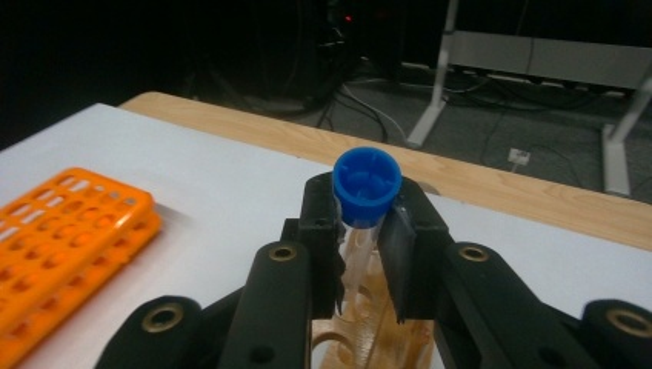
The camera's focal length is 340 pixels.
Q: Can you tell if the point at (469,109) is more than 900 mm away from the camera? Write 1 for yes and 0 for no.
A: 1
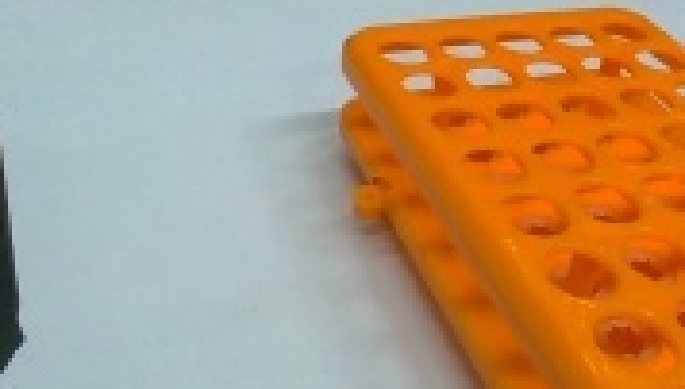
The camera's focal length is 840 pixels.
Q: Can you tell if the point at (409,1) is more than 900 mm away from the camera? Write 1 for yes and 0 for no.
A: 0
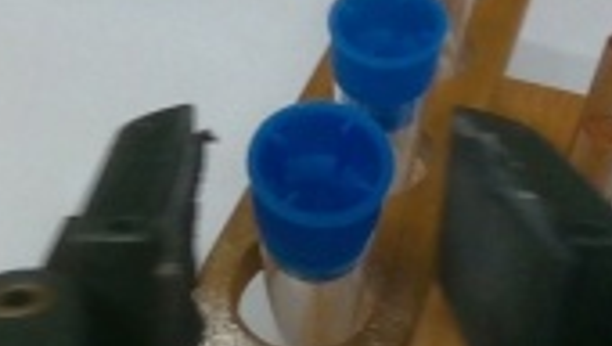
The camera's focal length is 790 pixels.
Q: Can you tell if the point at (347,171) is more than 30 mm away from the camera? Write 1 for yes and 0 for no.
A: 1
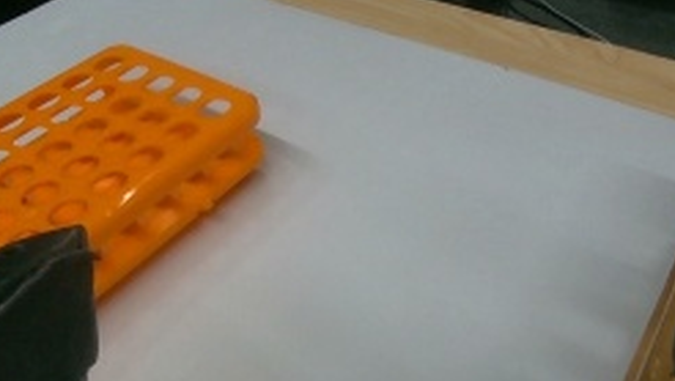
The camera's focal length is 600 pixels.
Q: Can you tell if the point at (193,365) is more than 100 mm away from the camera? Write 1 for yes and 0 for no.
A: 1
